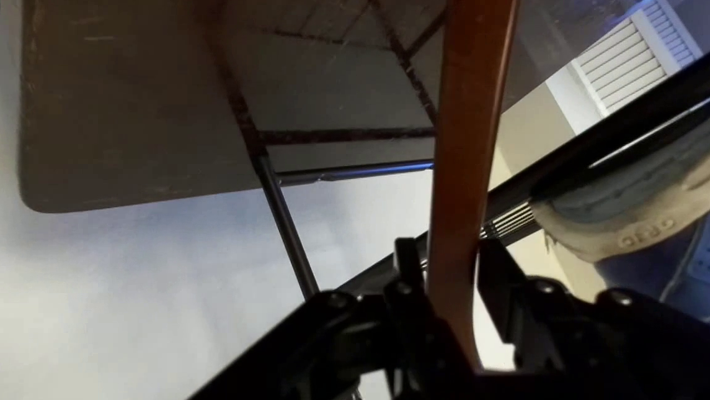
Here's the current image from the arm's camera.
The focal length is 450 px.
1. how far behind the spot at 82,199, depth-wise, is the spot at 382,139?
15.0 centimeters
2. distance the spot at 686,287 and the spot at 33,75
30.5 centimeters
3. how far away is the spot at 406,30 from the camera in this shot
32.8 centimeters
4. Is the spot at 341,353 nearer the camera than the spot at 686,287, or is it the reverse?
The spot at 341,353
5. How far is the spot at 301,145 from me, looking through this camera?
43.6 centimeters
